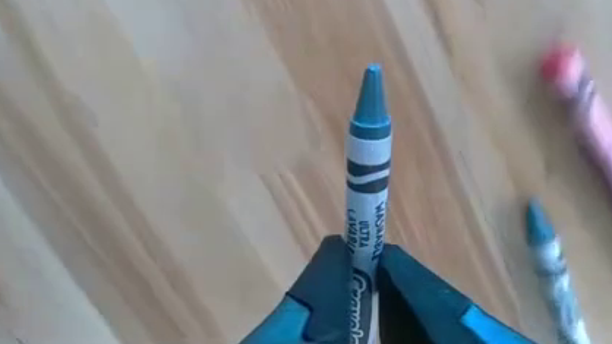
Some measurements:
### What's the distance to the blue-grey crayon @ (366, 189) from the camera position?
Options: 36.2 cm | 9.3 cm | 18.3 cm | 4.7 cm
9.3 cm

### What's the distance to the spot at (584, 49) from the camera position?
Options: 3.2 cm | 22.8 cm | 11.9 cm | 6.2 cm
11.9 cm

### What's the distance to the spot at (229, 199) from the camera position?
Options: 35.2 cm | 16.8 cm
16.8 cm

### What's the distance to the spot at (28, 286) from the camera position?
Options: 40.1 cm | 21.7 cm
21.7 cm

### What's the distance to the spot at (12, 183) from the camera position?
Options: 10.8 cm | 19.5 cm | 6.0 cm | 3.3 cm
19.5 cm

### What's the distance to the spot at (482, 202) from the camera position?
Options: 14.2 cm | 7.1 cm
14.2 cm

